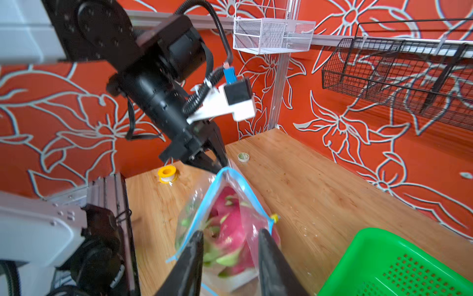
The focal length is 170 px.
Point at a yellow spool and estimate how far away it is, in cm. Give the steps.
Location: (166, 173)
Edge pixels: (159, 176), (176, 172)
Apparent size = sqrt((176 - 159)^2 + (176 - 172)^2) = 17 px
True size: about 5.4 cm
Distance from the camera = focal length * true size / apparent size = 170 * 5.4 / 17 = 54.0 cm
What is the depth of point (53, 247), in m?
0.23
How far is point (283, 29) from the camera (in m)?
0.51
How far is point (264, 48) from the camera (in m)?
0.49
